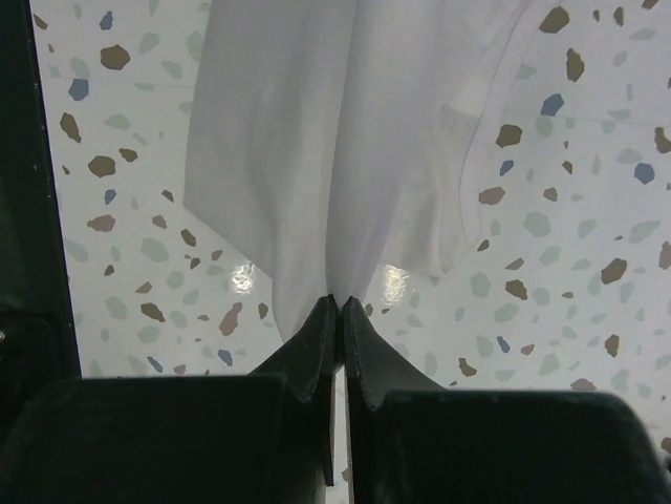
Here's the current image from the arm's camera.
### How far away from the viewer does the spot at pixel (534,186) sit in cm?
28.2 centimetres.

### How far away from the viewer does the spot at pixel (609,377) sit in cm?
32.7 centimetres.

### How far away from the viewer does the spot at pixel (160,62) sit in cm?
26.1 centimetres.

